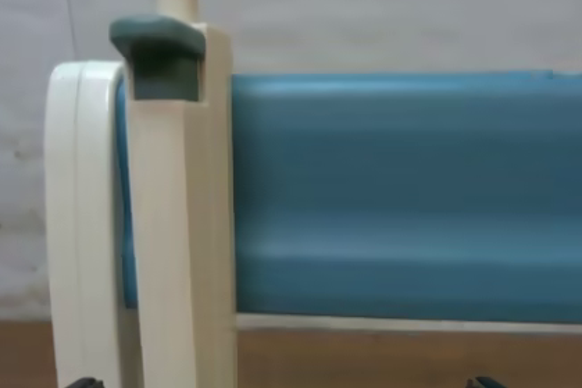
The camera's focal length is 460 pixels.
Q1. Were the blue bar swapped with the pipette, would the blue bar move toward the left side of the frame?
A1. Yes

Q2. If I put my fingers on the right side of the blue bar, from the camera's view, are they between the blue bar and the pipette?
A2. No

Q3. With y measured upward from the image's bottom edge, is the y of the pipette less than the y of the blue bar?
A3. Yes

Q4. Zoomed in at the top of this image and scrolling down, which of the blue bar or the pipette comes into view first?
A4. The blue bar

